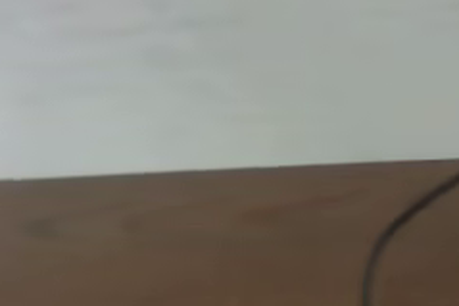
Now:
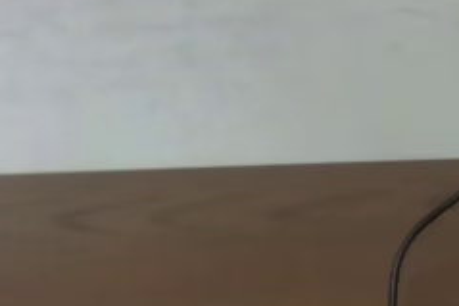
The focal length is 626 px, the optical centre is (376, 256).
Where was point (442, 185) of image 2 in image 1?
[417, 186]
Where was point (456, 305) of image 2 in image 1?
[430, 305]
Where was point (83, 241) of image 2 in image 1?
[54, 248]
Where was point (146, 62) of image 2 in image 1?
[117, 66]
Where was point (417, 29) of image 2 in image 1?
[389, 31]
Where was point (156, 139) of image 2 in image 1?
[128, 144]
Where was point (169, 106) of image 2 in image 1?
[141, 111]
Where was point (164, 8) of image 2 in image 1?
[133, 12]
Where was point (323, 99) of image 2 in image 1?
[296, 101]
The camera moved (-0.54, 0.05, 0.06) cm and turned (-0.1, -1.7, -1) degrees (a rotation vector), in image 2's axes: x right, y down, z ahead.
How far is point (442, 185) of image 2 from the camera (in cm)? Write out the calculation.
Match in image 1: (417, 186)
Lens distortion: small
Corrected for the turn = (417, 186) rotated by (0.1, 1.7, 1) degrees = (437, 186)
Disparity in x = 437 - 442 = -5 px, too small to triangulate
Estimated depth ≈ 55.8 cm
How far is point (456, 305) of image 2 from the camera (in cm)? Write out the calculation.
Match in image 1: (430, 305)
Lens distortion: small
Corrected for the turn = (430, 305) rotated by (0.1, 1.7, 1) degrees = (448, 305)
Disparity in x = 448 - 456 = -8 px, too small to triangulate
Estimated depth ≈ 40.9 cm
